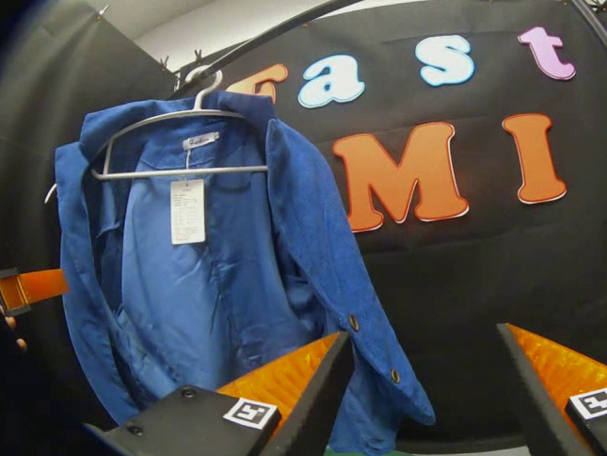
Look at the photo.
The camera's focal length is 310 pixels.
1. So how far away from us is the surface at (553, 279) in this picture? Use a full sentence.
The range from the camera to the surface at (553, 279) is 66.1 cm.
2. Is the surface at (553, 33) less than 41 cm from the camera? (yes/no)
no
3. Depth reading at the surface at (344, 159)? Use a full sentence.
In camera coordinates, the surface at (344, 159) has a depth of 94.4 cm.
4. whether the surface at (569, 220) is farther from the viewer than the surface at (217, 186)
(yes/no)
yes
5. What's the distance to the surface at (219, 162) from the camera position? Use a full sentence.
From the viewpoint of this photo, the surface at (219, 162) is 44.2 cm away.
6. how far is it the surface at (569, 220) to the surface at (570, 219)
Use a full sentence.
The distance from the surface at (569, 220) to the surface at (570, 219) is 0.5 cm.
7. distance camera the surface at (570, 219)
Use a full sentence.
The surface at (570, 219) appears at a camera distance of 63.4 cm.
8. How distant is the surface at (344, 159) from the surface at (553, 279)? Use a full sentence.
From the surface at (553, 279) to the surface at (344, 159) it is 79.8 cm.
